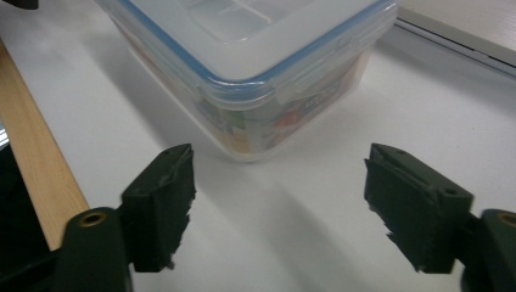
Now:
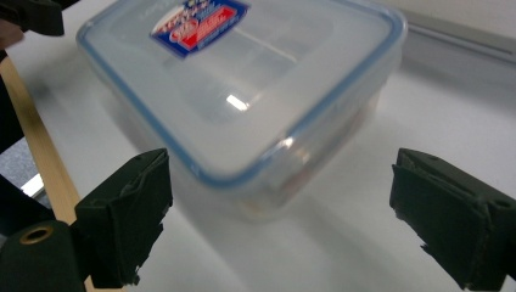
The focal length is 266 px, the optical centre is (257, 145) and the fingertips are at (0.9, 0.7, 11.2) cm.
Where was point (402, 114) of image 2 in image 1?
[383, 88]
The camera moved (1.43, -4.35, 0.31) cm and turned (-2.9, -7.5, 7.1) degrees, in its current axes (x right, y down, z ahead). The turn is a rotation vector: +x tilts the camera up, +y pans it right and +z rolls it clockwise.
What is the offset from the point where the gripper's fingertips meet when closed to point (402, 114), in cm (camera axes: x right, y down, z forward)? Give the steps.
Match in image 1: (383, 88)
Lens distortion: small
Without the rotation = (383, 88) rotated by (2.9, 7.5, -7.1) degrees = (421, 50)
Shift in y = 50 − 114 = -64 px
Pixels from centre = 50 − 145 = -95 px
Depth = (focal length × move down − pixels from centre × move ahead) / shift = (266 × (-4.35) − (-95) × 0.31) / (-64) = (-1157.1 − (-29.45)) / (-64) = -1127.65 / (-64) = 17.6 cm
Right of the camera = (x − centre x) × depth / focal length = (402 − 257) × 17.6 / 266 = 9.6 cm
Down from the camera = (y − centre y) × depth / focal length = (114 − 145) × 17.6 / 266 = -2.1 cm
Offset = (right, down, depth) − fingertips = (9.6, -2.1, 17.6) − (0.9, 0.7, 11.2) = (8.7, -2.8, 6.4) cm
Is that point where the fingertips would close? no
